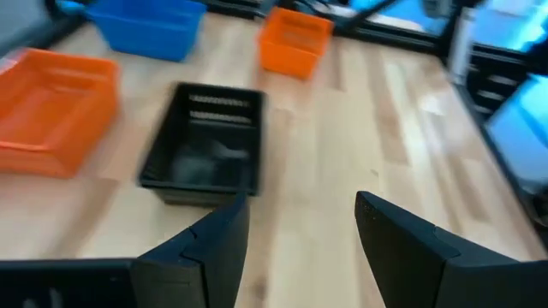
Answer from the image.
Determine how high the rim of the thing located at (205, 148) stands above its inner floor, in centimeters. 5cm
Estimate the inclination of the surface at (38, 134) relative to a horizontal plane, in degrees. 2°
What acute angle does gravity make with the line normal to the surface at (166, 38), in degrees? 83°
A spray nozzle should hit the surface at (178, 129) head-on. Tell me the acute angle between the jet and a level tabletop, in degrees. 14°
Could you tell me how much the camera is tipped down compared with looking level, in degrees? 47°
